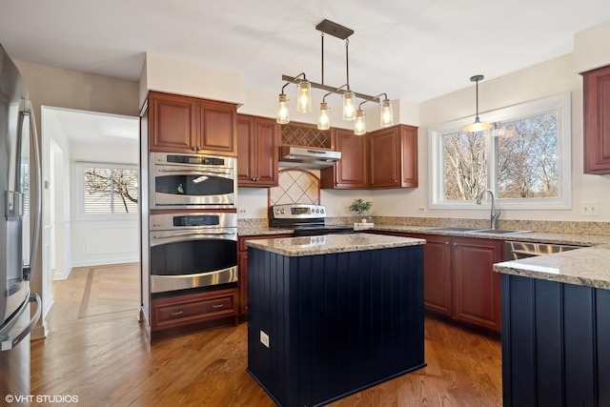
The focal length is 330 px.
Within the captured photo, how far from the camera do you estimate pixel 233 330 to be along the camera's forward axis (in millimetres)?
3154

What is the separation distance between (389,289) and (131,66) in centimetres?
298

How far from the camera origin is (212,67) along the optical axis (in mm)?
3166

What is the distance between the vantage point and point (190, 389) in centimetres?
212

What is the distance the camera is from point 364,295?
2096 mm

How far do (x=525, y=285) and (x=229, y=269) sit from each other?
101 inches

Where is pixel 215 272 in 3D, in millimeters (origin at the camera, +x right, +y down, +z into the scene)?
(-843, 649, 3168)

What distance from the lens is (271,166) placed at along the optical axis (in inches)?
150

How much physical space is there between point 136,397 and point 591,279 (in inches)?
91.9

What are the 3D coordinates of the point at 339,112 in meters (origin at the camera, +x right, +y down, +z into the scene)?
(0.47, -1.22, 4.50)

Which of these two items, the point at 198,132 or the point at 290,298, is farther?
the point at 198,132

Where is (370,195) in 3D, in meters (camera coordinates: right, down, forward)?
(0.96, -0.11, 4.90)

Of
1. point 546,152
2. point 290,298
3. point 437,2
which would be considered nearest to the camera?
point 290,298

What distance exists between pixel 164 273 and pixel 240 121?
5.70 feet

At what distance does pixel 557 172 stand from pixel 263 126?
2.94 metres

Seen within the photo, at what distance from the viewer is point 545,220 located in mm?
3098

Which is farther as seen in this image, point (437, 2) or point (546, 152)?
point (546, 152)

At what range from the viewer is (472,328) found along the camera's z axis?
3.06m

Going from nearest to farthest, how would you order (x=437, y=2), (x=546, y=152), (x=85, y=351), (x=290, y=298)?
(x=290, y=298)
(x=437, y=2)
(x=85, y=351)
(x=546, y=152)

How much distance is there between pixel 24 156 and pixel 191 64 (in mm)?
1930

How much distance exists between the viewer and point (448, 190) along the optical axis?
405 cm

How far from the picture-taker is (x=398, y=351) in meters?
2.24
